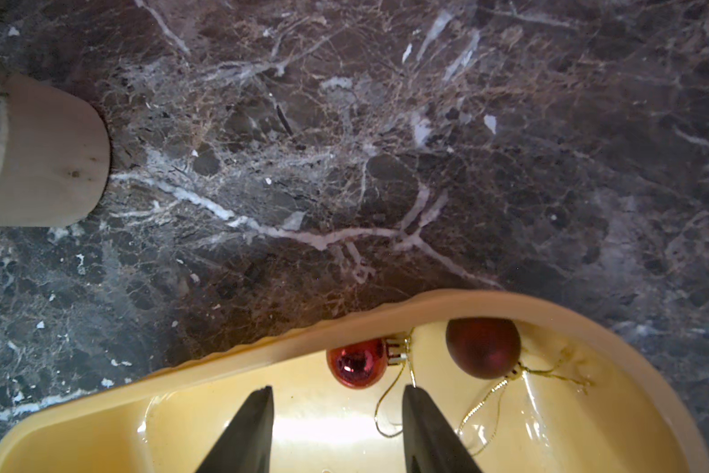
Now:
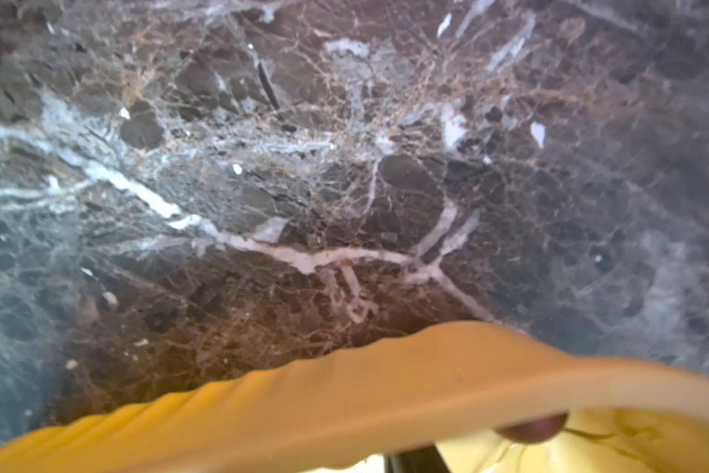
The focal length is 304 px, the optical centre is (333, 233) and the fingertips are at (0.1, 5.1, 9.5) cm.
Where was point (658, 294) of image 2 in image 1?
[613, 242]
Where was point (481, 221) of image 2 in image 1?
[450, 198]
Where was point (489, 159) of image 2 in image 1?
[452, 148]
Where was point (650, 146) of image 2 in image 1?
[592, 118]
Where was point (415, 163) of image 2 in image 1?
[394, 160]
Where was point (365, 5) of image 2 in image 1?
[346, 50]
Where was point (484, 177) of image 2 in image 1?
[449, 163]
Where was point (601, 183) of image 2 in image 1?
[550, 155]
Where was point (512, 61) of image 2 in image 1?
[463, 70]
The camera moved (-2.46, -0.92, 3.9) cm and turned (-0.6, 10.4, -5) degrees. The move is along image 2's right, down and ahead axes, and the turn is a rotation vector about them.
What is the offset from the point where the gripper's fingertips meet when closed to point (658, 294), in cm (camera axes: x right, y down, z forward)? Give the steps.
Match in image 1: (613, 242)
Lens distortion: small
Corrected for the turn = (613, 242) rotated by (0.6, -10.4, 5) degrees = (523, 257)
Shift in x = 523 - 658 = -135 px
Pixels from centre = 523 - 333 = 190 px
Depth = (focal length × move right - pixels from centre × move ahead) / shift = (304 × (-2.46) - 190 × 3.9) / (-135) = (-747.84 - 741) / (-135) = -1488.84 / (-135) = 11.0 cm
Right of the camera ≈ 11.8 cm
Down from the camera ≈ 2.0 cm
From the fingertips = (right, down, depth) - fingertips = (11.8, 2.0, 11.0) - (0.1, 5.1, 9.5) = (11.7, -3.1, 1.5) cm
Between the fingers? no
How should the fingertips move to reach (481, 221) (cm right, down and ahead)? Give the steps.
Match in image 1: (450, 198)
Lens distortion: small
Corrected for the turn = (450, 198) rotated by (0.6, -10.4, 5) degrees = (393, 204)
Shift in x = 393 - 481 = -88 px
Pixels from centre = 393 - 333 = 60 px
Depth = (focal length × move right - pixels from centre × move ahead) / shift = (304 × (-2.46) - 60 × 3.9) / (-88) = (-747.84 - 234) / (-88) = -981.84 / (-88) = 11.2 cm
Right of the camera = (x - centre x) × depth / focal length = (481 - 333) × 11.2 / 304 = 5.5 cm
Down from the camera = (y - centre y) × depth / focal length = (221 - 233) × 11.2 / 304 = -0.4 cm
From the fingertips = (right, down, depth) - fingertips = (5.5, -0.4, 11.2) - (0.1, 5.1, 9.5) = (5.4, -5.5, 1.7) cm
Between the fingers? no
